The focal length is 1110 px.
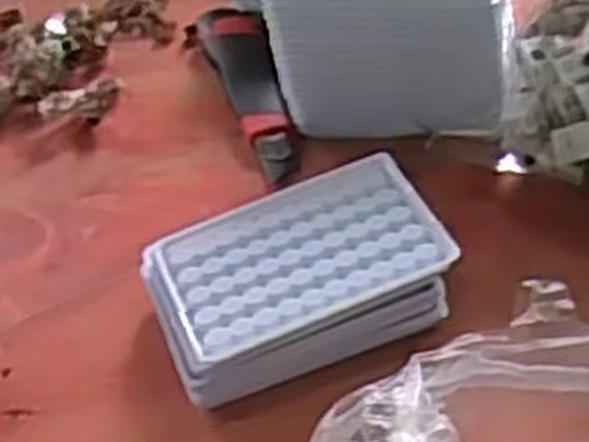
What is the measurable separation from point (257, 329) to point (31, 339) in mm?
140

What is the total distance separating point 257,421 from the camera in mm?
522

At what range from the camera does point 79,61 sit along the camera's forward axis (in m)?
0.767

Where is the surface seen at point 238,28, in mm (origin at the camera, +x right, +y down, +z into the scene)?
(-36, -127, 749)

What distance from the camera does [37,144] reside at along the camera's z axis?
0.704m

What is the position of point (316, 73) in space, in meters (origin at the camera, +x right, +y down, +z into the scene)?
(0.013, -0.085, 0.643)

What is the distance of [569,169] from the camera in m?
0.587

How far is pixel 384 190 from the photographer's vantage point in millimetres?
561

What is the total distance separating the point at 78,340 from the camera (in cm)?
57.5

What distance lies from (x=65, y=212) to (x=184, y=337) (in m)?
0.175

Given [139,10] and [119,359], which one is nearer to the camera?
[119,359]

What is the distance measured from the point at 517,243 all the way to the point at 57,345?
24.2 centimetres

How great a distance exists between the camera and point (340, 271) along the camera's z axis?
52.1cm

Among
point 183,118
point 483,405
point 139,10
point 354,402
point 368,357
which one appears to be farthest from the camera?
point 139,10

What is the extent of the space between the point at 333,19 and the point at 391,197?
123mm

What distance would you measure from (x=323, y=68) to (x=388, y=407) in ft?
0.872

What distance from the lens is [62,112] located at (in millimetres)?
712

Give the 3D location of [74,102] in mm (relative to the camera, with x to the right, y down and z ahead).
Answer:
(-137, -74, 716)

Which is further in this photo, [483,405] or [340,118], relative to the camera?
[340,118]

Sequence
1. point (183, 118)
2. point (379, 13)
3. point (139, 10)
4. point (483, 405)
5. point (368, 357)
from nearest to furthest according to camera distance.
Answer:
point (483, 405), point (368, 357), point (379, 13), point (183, 118), point (139, 10)

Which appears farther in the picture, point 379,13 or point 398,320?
point 379,13

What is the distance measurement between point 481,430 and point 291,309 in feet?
0.336

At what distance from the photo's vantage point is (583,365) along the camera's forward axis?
1.509 feet
